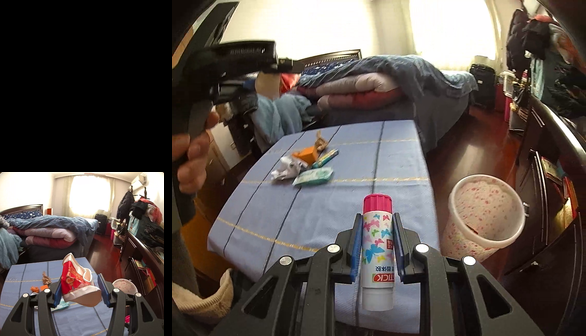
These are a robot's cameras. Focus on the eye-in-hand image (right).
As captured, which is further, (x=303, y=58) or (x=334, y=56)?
(x=334, y=56)

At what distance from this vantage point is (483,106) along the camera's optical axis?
1.956 metres

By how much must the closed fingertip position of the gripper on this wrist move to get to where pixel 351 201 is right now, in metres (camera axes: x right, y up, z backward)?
(-0.044, -0.006, -0.153)

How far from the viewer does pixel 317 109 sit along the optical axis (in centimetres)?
91.3

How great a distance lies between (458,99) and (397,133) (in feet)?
3.725

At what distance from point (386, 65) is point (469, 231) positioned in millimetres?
621

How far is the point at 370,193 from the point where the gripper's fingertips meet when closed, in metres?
0.162

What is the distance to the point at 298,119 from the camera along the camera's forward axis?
0.801 meters

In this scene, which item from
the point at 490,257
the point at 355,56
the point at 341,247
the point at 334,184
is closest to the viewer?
the point at 341,247

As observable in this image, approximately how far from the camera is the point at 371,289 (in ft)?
0.270

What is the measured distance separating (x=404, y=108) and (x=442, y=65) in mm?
2691

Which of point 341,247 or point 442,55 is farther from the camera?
point 442,55

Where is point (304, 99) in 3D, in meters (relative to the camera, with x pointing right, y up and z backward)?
(-0.453, 0.496, -0.837)

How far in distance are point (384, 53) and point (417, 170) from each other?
3.649 m

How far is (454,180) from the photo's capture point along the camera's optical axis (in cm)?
98.4

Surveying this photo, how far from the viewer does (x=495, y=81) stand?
1.628 meters

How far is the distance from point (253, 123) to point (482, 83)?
2.831 metres

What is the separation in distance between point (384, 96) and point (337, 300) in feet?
2.108

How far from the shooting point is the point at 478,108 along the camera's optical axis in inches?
79.48

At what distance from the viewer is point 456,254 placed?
0.364 meters

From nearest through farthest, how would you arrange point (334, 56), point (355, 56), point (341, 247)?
point (341, 247)
point (334, 56)
point (355, 56)

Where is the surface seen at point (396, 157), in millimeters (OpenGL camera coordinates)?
(48, 46, -365)

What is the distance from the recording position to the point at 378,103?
24.12 inches

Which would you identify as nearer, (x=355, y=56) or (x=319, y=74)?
(x=319, y=74)

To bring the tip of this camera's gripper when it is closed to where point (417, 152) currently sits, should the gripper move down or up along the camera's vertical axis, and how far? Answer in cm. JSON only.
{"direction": "up", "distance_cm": 9.7}

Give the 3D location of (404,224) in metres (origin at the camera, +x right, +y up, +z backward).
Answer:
(0.043, -0.071, -0.233)

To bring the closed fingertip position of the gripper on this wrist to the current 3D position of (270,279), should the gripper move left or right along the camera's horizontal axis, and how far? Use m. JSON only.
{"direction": "left", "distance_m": 0.047}
